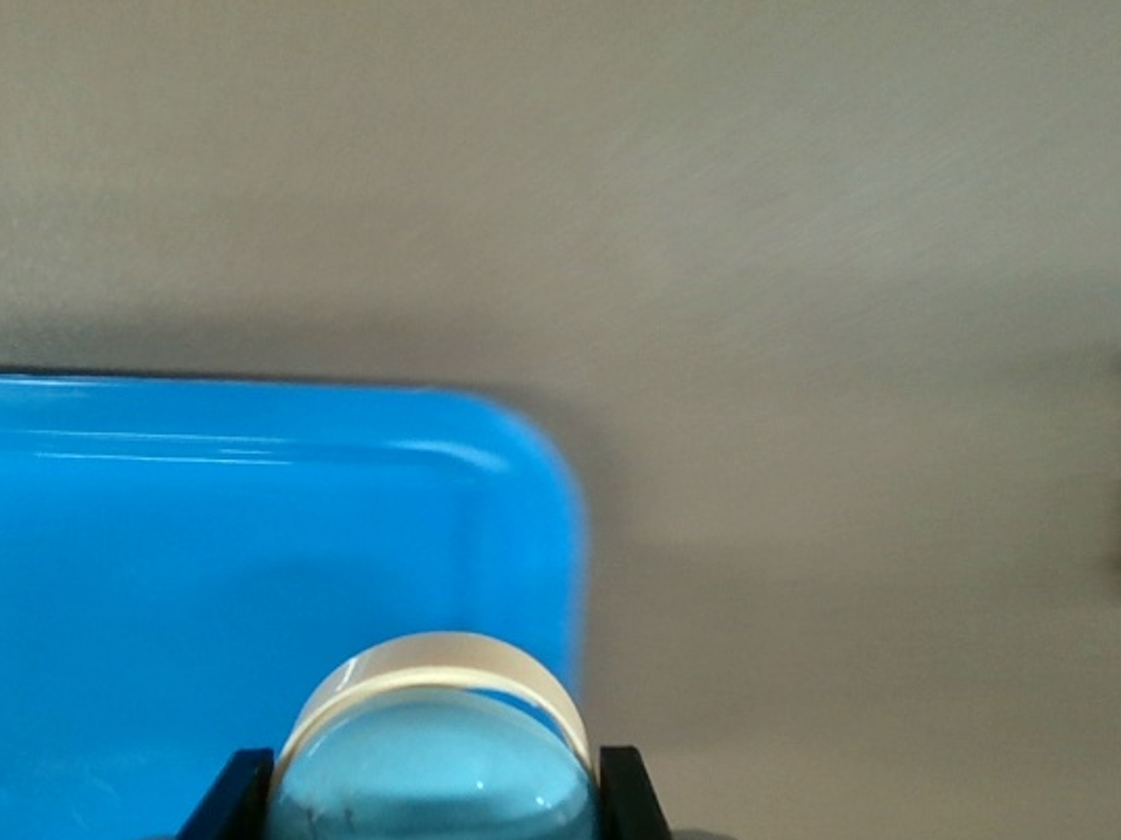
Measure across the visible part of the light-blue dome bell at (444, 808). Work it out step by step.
Real size ≈ 5.4 cm
Endpoints: (268, 808), (599, 808)
Size in pixels = 599 - 268 = 331 px
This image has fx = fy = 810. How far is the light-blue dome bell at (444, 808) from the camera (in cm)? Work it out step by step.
Distance = focal length × real size / size in pixels = 810 × 5.4 / 331 = 13.2 cm
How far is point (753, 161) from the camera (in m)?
0.208
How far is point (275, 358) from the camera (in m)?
0.217
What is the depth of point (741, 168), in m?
0.209
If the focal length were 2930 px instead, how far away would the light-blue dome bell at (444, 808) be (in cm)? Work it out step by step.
Distance = focal length × real size / size in pixels = 2930 × 5.4 / 331 = 47.8 cm
